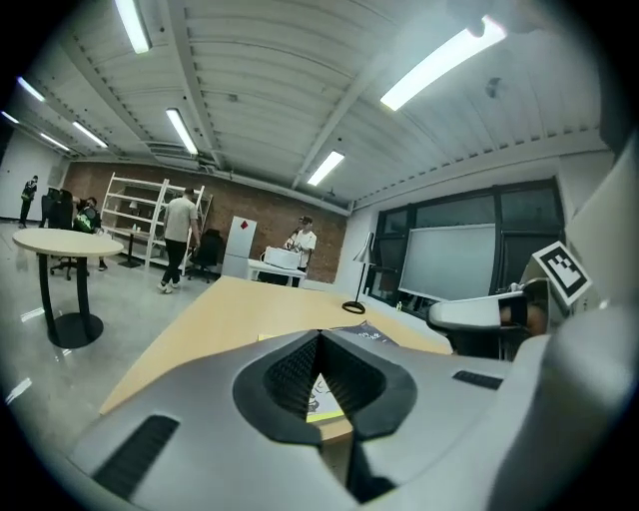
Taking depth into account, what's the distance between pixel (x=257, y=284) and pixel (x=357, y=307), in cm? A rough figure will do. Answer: Estimated: 67 centimeters.
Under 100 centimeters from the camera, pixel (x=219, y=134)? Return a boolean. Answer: False
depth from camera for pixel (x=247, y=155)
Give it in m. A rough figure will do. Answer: That's 2.71 meters.
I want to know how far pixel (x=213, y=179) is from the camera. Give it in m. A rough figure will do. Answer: Roughly 3.17 meters.
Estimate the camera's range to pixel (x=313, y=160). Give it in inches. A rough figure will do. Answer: Depth: 104 inches.
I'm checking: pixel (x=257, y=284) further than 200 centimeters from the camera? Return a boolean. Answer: False
